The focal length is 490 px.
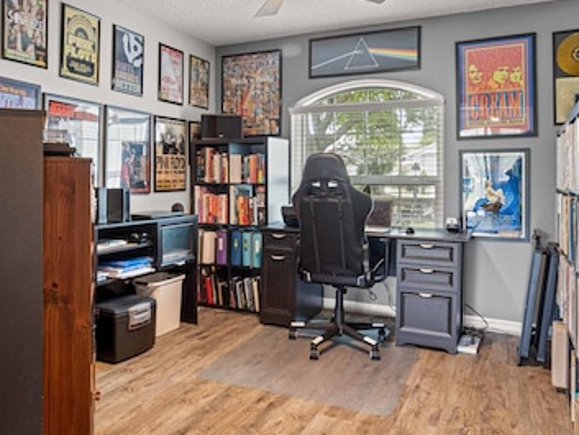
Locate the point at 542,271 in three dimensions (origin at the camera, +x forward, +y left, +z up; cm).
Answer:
(316, -159, -33)

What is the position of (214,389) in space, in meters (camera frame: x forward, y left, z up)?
(2.83, 0.43, -0.95)

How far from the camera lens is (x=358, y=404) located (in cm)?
268

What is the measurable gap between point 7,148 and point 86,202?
37 centimetres

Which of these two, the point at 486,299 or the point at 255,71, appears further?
the point at 255,71

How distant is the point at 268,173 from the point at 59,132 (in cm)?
172

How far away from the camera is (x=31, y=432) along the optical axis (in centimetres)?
150

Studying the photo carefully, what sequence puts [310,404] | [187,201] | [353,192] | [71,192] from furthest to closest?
[187,201], [353,192], [310,404], [71,192]

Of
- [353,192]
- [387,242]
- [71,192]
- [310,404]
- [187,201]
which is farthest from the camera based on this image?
[187,201]

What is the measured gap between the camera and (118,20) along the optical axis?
3.66 meters

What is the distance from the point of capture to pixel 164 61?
4.19 m

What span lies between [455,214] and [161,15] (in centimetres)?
294

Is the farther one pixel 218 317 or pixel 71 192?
pixel 218 317

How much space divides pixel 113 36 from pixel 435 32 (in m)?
2.59

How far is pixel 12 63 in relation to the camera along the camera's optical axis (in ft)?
9.46

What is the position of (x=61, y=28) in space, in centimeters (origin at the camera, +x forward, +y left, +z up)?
(320, 156, 129)

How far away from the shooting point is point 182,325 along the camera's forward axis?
398cm

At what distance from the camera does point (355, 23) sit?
4136 millimetres

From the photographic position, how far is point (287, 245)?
4.01 meters

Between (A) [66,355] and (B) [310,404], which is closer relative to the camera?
(A) [66,355]

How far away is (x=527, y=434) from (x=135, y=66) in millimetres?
3565

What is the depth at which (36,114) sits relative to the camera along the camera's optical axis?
4.59 ft

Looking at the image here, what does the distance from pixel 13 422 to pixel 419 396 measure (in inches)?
79.9
